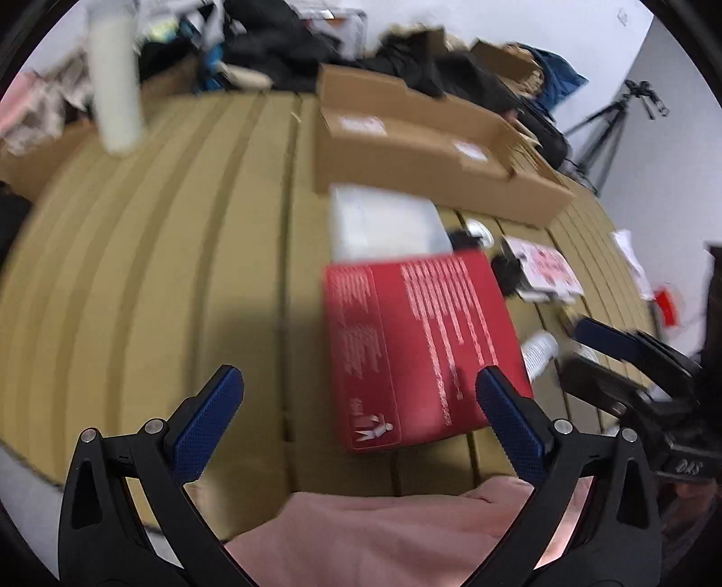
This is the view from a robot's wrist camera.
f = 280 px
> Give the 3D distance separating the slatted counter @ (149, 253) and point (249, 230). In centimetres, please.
9.1
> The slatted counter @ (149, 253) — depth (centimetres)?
18.1
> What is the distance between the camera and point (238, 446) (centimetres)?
13.2
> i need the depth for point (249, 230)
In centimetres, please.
21.4
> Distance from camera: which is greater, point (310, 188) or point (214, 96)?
point (214, 96)
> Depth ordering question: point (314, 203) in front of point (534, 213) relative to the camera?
Yes.
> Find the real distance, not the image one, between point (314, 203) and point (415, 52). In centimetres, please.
68.6
